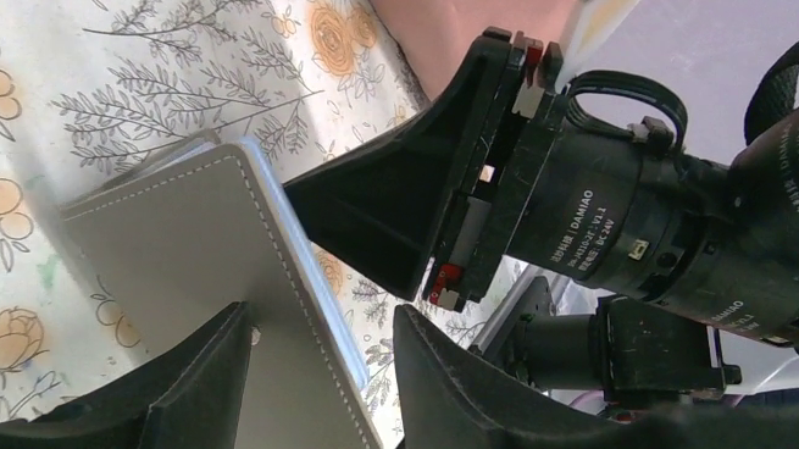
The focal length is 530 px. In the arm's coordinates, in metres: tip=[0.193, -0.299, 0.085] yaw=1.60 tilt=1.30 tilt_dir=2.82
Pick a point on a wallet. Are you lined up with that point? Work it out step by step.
Wallet: at (186, 234)
Spot straight below the gripper: (323, 313)
Offset right in the picture ≈ -0.029 m
Offset up in the picture ≈ 0.022 m
Picture right, in the arm's axes = (cos(yaw), sin(yaw)) = (cos(1.60), sin(1.60)) = (-0.029, 1.000)
Picture up, in the arm's axes = (-sin(yaw), cos(yaw)) = (-1.000, -0.029)
Move = offset right × picture right + offset up × picture up = -0.029 × (-0.029, 1.000) + 0.022 × (-1.000, -0.029) = (-0.021, -0.030) m
New position = tip + move = (0.193, -0.299) + (-0.021, -0.030) = (0.172, -0.329) m
Distance to move = √((-0.021)² + (-0.030)²) = 0.037 m
Lined up (within 0.02 m)? 0.037 ≥ 0.02, so no
